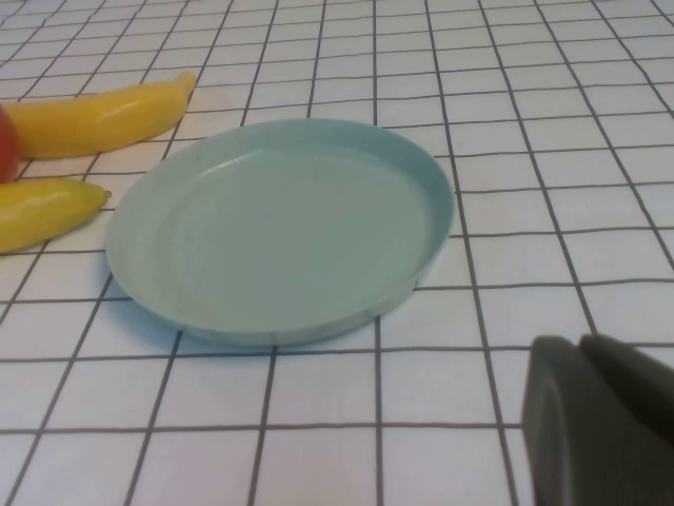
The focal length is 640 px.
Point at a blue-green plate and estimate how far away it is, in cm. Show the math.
Pixel: (279, 226)
Endpoints: (106, 232), (450, 232)
Size in pixels = 450 - 106 = 344 px
Physical size ≈ 18.8 cm
Depth = focal length × physical size / size in pixels = 640 × 18.8 / 344 = 35.0 cm
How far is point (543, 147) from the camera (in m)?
0.418
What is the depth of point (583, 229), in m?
0.352
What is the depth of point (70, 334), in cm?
32.6
